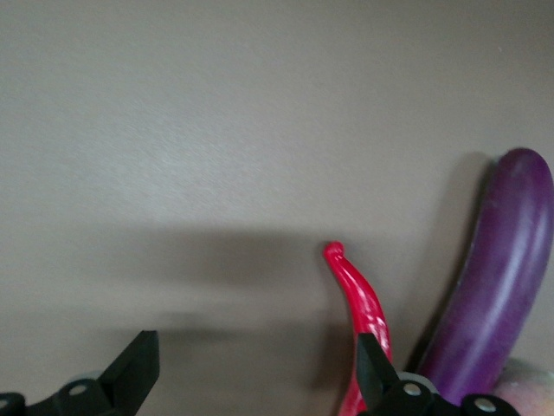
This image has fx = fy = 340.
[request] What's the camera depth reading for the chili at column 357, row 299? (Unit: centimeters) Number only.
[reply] 19.5
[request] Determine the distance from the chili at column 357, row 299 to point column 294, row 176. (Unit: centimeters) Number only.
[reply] 8.1
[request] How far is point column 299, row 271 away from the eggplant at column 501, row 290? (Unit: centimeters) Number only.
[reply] 11.3
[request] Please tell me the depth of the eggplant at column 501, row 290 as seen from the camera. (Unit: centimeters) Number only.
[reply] 18.6
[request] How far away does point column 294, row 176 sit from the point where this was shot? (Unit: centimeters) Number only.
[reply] 20.0
